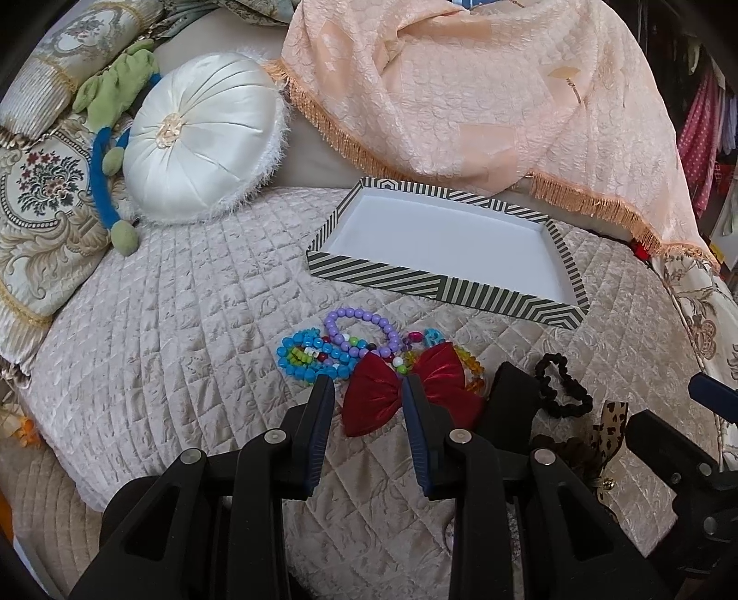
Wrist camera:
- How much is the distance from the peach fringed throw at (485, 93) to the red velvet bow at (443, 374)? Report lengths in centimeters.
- Approx. 48.6 centimetres
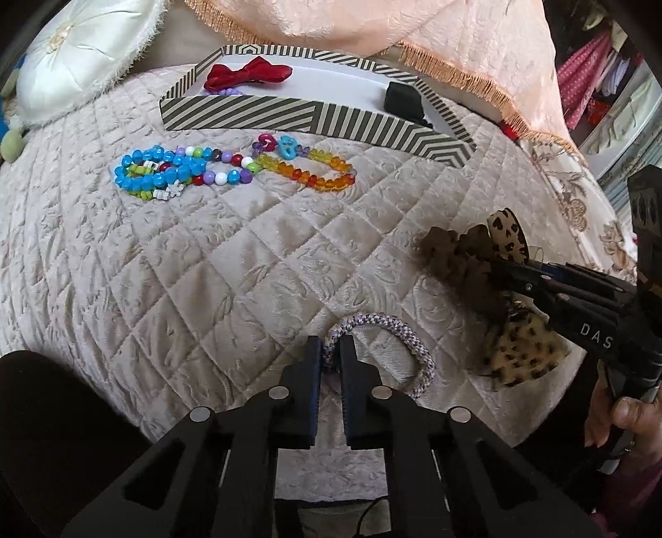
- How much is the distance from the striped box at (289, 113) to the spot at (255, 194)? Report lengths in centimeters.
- Approx. 9.3 centimetres
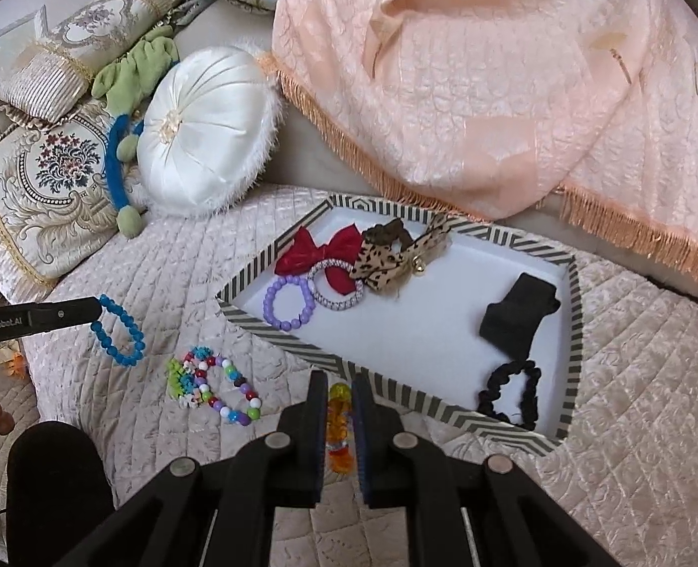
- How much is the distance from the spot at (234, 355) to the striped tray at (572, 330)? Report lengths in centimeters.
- Approx. 32.6 centimetres
